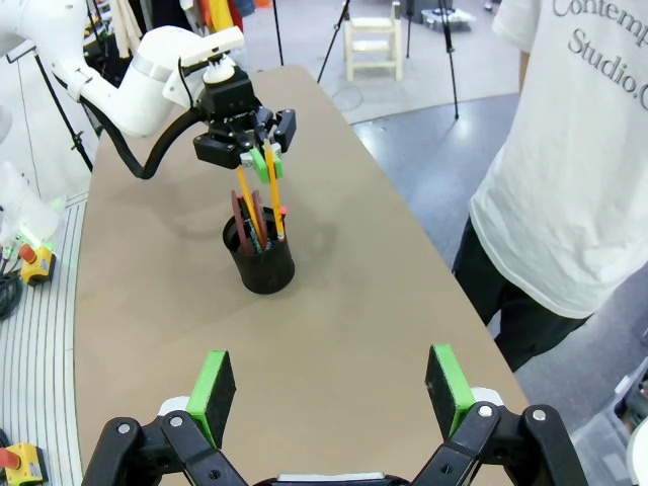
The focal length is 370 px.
<question>i need the depth for the point at 369,104
Report lengths in centimeters. Roughly is fine.</question>
<answer>245 centimetres</answer>
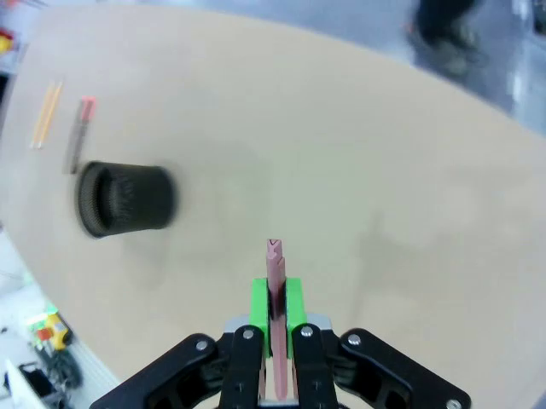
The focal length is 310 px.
<question>i need the depth for the brown pen at 274,256
Report lengths in centimeters. Roughly is fine.</question>
<answer>14 centimetres</answer>
